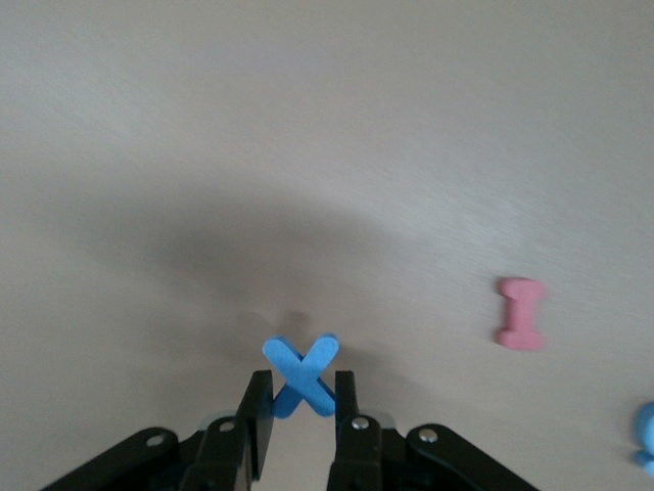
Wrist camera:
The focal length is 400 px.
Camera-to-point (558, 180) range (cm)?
17.8
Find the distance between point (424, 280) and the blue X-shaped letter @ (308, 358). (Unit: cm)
6.5
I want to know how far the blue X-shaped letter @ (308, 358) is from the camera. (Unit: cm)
15.5
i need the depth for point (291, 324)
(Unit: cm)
18.5
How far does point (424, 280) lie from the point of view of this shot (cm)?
18.2
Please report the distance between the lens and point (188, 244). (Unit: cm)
18.5
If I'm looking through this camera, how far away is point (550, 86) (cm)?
17.7
